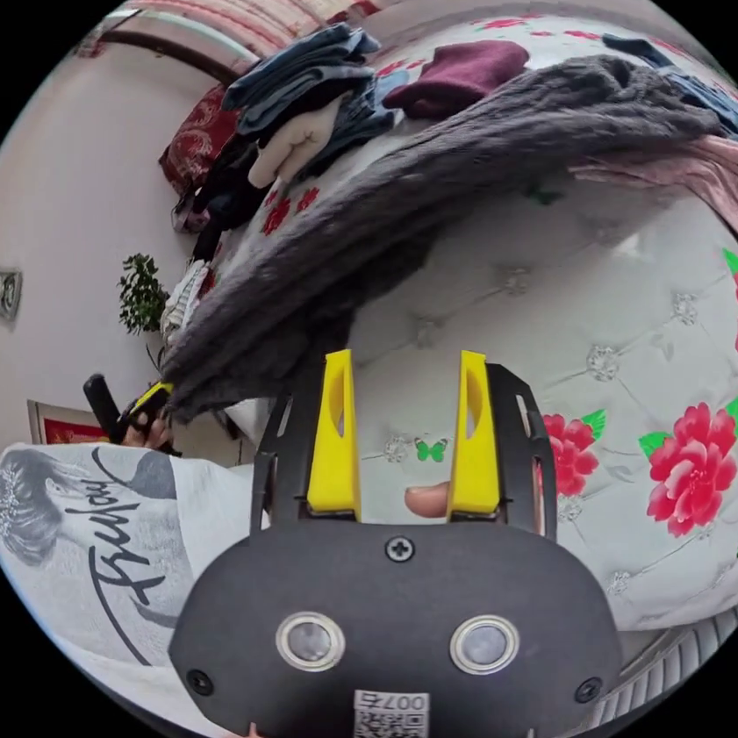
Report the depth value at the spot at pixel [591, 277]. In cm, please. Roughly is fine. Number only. 17
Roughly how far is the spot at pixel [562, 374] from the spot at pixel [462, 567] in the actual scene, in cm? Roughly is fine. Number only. 22
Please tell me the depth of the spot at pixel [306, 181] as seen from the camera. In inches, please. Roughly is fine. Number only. 22
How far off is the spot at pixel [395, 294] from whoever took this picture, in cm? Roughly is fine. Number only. 31
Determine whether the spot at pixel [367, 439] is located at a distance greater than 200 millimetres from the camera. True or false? true
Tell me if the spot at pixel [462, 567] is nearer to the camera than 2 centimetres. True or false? false
